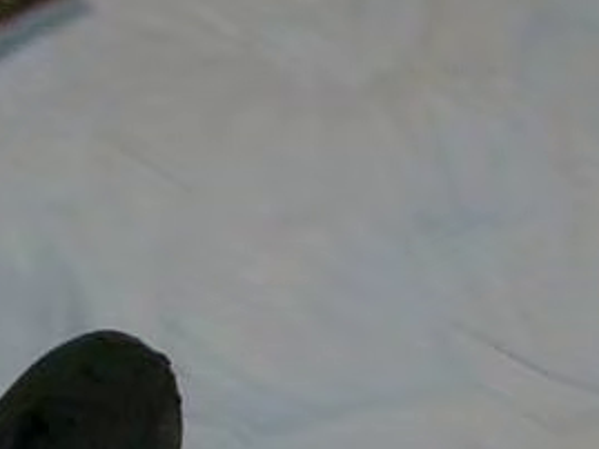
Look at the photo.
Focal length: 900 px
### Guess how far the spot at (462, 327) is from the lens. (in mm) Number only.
338

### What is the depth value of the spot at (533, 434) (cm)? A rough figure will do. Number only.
29

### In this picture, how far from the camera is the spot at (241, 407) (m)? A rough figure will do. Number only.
0.31

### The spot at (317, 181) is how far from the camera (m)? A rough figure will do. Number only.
0.42

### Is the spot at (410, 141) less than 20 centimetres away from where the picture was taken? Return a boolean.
false

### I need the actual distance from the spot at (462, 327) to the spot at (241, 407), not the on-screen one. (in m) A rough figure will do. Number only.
0.09

